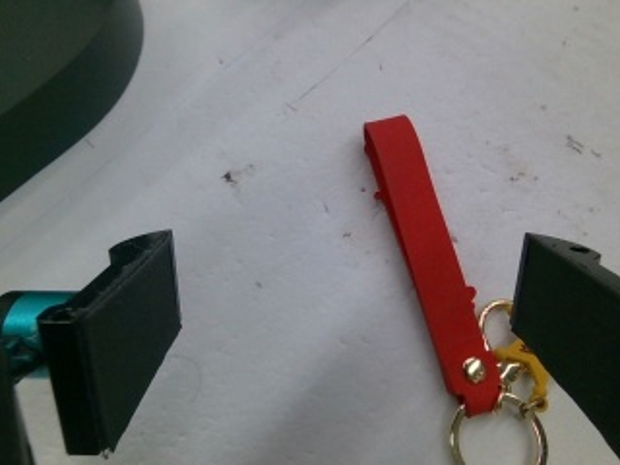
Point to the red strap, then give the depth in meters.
(x=425, y=252), 0.147 m
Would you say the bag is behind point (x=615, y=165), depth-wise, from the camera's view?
I'd need a view that shows the bag, and this one doesn't.
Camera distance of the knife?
No knife in view, so I can't say.
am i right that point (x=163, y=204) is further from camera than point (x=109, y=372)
Yes.
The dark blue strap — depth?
I'd need a view that shows the dark blue strap, and this one doesn't.
